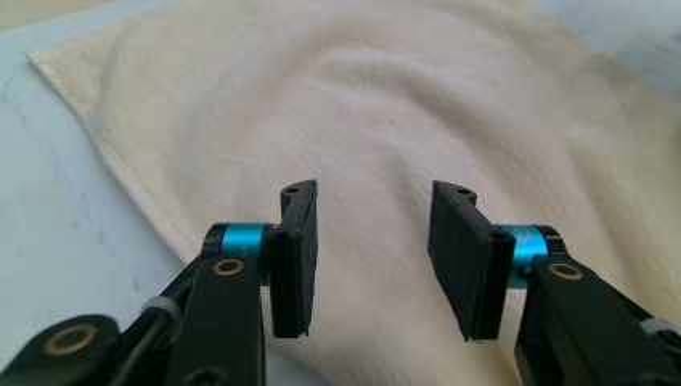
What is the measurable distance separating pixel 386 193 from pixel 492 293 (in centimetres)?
10.8

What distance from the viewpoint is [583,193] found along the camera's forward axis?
19.8cm

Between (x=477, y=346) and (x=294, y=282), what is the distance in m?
0.105

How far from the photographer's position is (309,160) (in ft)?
0.616

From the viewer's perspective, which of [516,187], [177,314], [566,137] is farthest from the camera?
[566,137]

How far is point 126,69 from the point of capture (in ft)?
0.683

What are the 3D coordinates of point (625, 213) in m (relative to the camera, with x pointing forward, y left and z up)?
(0.194, -0.160, -0.011)

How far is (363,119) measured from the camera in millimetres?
208

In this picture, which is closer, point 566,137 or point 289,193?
point 289,193

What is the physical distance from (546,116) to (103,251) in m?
0.264

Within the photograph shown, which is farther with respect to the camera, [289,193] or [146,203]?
[146,203]

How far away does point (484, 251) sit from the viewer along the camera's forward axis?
7.5 cm

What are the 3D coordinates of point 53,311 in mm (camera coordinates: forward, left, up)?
(134, 111, -46)

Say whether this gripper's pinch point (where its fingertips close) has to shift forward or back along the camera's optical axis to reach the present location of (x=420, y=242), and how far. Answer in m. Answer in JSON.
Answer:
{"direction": "forward", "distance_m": 0.056}

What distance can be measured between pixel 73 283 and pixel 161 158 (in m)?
0.068

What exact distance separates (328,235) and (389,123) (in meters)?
0.084

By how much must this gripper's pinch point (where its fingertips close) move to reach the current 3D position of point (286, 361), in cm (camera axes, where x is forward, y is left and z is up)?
(2.1, 3.1, -5.8)

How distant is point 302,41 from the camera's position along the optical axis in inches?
9.54

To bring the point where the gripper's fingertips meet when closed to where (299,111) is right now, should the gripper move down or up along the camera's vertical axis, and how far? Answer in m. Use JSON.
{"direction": "up", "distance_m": 0.055}

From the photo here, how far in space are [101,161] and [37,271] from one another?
0.057 metres

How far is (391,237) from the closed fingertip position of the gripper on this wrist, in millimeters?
59

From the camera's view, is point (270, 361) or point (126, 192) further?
point (126, 192)

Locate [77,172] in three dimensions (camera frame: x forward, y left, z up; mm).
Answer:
(167, 127, 10)

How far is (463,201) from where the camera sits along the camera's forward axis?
0.094 metres

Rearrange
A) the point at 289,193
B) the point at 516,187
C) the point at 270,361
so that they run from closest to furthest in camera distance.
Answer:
the point at 289,193
the point at 270,361
the point at 516,187

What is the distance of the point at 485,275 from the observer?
0.245ft

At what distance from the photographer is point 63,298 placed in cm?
13.7
